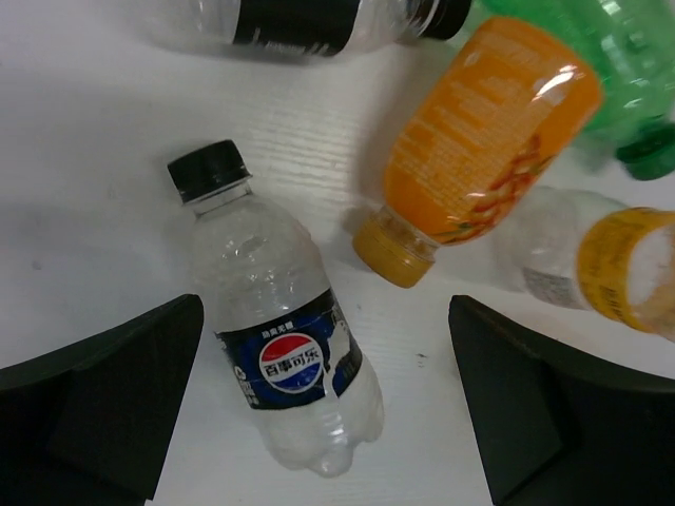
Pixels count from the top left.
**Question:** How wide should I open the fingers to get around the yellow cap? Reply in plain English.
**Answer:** I'd estimate 2.4 centimetres.

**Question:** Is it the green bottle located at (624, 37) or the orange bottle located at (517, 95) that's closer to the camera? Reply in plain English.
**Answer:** The orange bottle is closer.

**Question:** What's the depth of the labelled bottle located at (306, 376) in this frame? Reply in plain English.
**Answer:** 16.6 centimetres.

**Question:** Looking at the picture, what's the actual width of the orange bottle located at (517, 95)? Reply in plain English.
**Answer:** Approximately 5.6 centimetres.

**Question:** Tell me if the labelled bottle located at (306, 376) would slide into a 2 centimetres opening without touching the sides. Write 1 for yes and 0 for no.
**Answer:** 0

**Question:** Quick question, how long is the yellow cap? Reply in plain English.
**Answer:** Around 3.6 centimetres, longest side.

